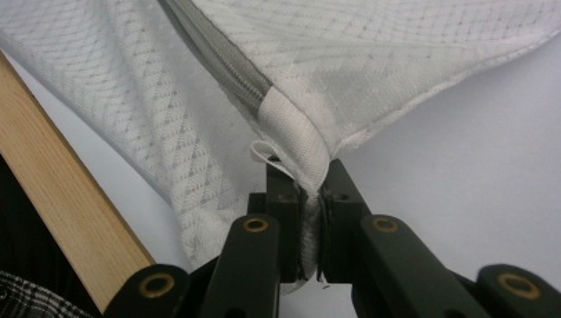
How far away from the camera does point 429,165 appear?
0.162 m

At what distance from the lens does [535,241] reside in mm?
152

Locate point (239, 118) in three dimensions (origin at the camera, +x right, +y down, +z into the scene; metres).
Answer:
(-0.021, -0.022, 0.158)

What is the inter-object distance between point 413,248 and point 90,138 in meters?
0.171

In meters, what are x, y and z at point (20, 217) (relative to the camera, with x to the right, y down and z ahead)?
(-0.183, 0.041, 0.206)

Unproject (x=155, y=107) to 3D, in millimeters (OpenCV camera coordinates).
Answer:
(-60, -25, 144)

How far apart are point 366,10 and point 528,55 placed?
0.107 metres

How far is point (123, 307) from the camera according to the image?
0.162ft

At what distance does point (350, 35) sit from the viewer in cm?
17.7

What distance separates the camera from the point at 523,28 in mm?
189

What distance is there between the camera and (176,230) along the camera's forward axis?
15.0cm

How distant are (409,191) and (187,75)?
0.437 feet

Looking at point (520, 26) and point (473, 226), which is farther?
point (520, 26)

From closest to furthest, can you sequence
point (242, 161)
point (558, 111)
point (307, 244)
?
point (307, 244)
point (242, 161)
point (558, 111)

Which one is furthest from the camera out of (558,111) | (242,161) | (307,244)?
(558,111)

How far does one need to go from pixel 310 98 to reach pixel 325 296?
0.313 ft

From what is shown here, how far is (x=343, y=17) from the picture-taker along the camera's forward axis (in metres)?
0.184

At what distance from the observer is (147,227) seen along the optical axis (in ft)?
0.495

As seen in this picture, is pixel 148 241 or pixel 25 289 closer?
pixel 148 241

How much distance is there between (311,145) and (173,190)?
7.2 cm

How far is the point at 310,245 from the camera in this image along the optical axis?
3.31 inches

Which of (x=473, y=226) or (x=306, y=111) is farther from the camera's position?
(x=473, y=226)
